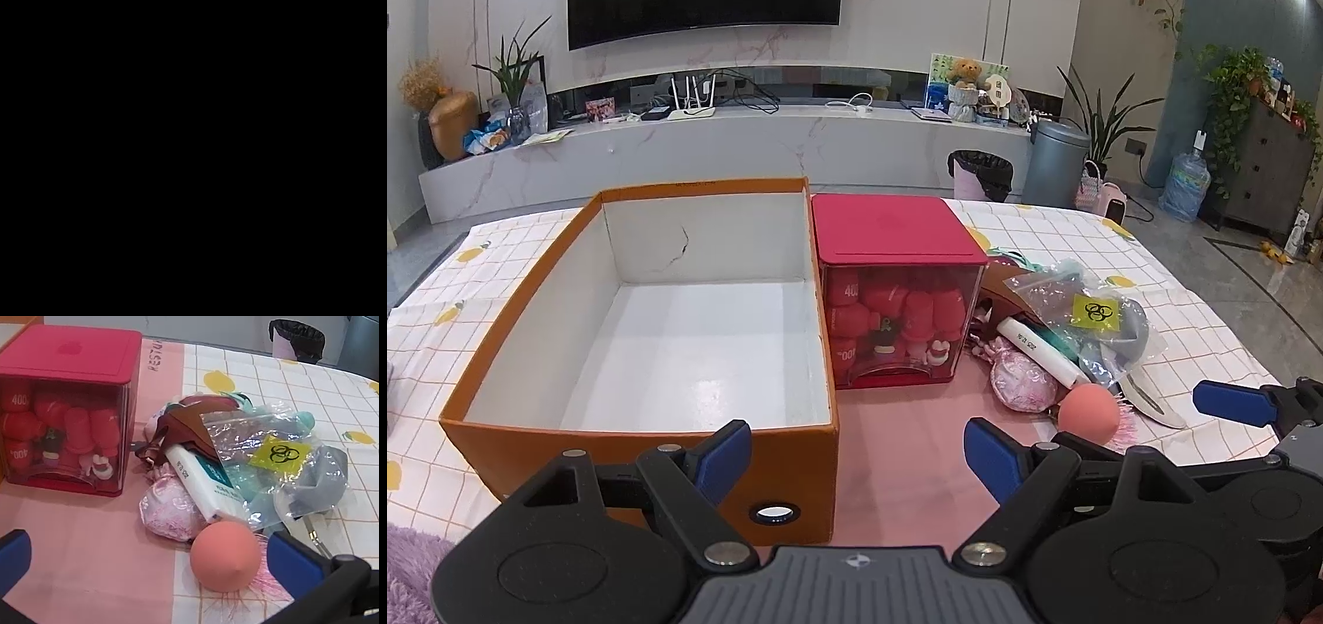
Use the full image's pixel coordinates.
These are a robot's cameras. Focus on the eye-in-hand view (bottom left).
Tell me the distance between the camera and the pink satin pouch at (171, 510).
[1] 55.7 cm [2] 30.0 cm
[2] 30.0 cm
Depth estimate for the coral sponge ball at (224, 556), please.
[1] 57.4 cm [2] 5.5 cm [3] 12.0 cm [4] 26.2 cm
[4] 26.2 cm
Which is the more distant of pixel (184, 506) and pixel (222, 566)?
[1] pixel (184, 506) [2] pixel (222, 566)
[1] pixel (184, 506)
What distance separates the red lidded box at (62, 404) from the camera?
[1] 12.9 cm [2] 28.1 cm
[2] 28.1 cm
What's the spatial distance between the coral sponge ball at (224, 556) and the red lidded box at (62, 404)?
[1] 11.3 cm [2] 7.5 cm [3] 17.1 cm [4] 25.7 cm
[3] 17.1 cm
